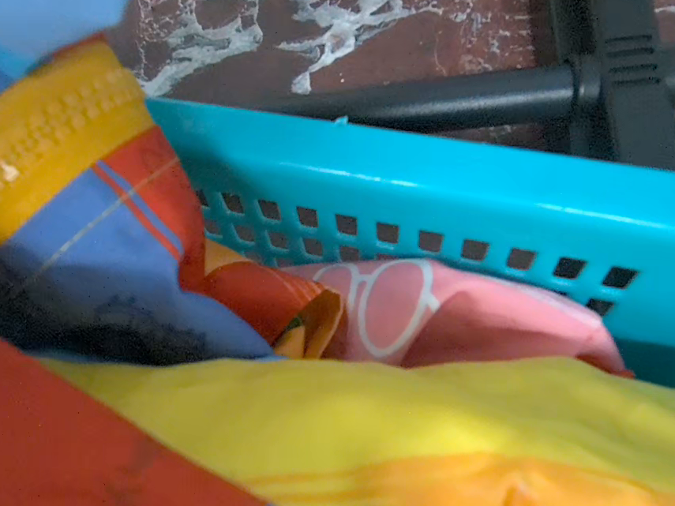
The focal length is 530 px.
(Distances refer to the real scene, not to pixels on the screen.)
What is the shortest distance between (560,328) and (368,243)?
5.0cm

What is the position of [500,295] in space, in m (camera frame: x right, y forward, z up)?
(0.039, 0.131, -0.010)

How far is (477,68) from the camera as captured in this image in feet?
0.833

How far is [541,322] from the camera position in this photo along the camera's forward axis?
13.2 cm

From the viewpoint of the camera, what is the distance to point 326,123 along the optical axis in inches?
5.06

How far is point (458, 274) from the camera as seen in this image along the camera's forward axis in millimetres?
131

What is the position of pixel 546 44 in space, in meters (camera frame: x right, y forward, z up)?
(0.091, 0.252, 0.084)

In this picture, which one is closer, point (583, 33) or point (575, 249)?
point (575, 249)

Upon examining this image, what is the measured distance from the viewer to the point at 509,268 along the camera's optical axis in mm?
136

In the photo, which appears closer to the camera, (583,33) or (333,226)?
(333,226)

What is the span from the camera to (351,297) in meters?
0.134

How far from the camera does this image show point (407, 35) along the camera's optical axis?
264 mm

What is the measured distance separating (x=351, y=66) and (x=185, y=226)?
0.600ft

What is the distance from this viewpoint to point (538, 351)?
0.131m

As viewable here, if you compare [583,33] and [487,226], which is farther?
[583,33]

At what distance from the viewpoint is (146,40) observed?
284 millimetres

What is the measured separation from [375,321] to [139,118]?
0.068 m

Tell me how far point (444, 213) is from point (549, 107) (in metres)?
0.108

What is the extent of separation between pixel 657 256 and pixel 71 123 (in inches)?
4.69

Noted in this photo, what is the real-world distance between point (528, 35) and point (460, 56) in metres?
0.030

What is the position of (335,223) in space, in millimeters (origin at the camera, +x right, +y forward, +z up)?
(-1, 139, 7)
